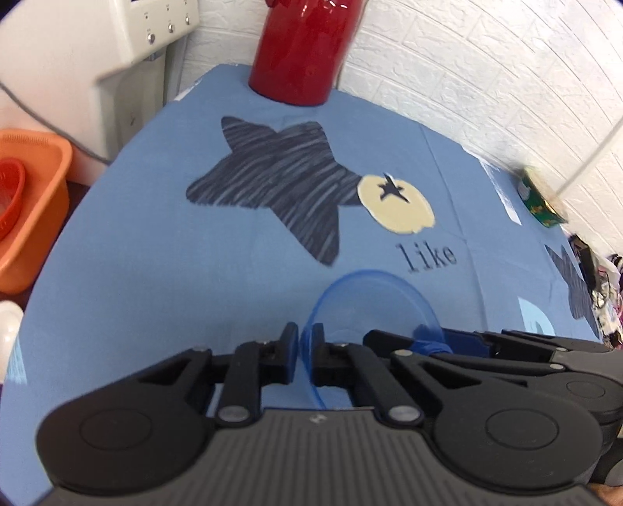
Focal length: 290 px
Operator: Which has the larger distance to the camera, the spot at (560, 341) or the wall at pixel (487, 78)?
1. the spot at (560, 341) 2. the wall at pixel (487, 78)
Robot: 2. the wall at pixel (487, 78)
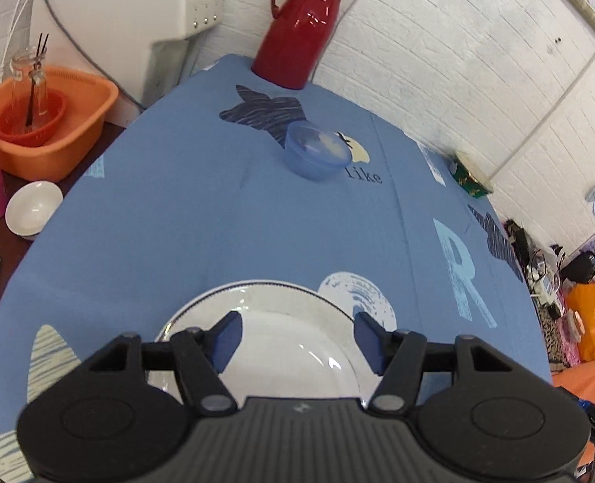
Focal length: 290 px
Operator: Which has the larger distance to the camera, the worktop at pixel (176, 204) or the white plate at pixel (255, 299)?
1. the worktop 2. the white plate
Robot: 1. the worktop
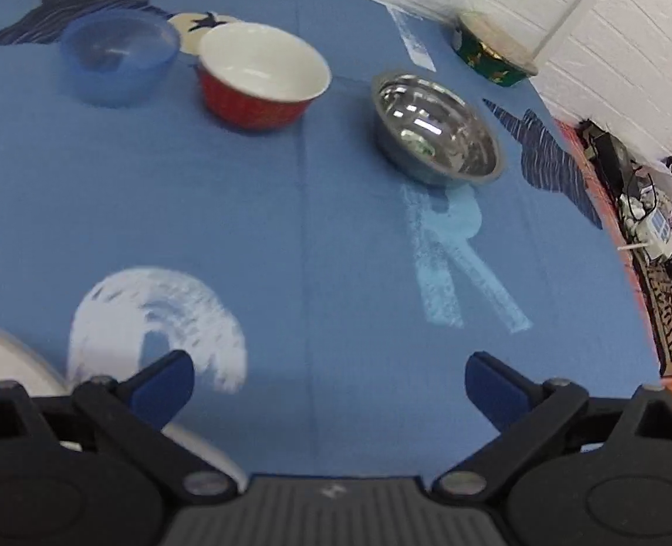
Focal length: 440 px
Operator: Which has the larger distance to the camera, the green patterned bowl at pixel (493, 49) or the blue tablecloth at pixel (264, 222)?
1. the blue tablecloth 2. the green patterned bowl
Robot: 2. the green patterned bowl
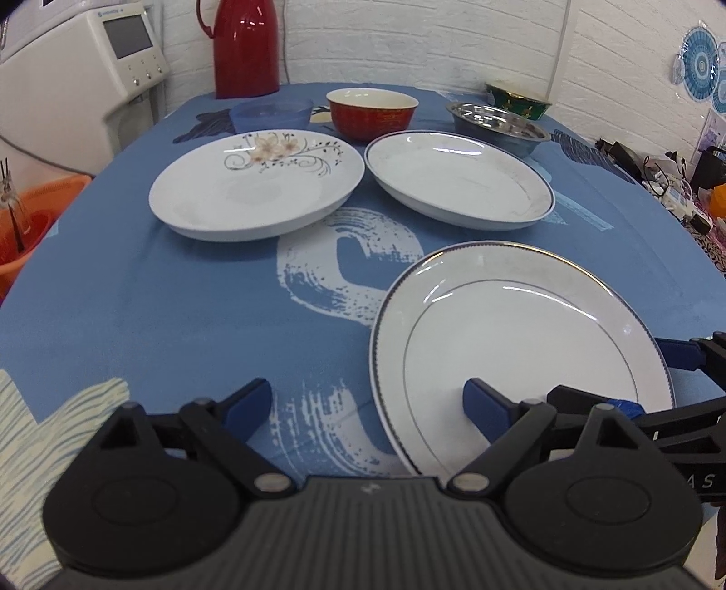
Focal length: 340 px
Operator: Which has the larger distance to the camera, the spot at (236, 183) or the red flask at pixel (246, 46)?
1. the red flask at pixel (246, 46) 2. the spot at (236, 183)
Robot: 1. the red flask at pixel (246, 46)
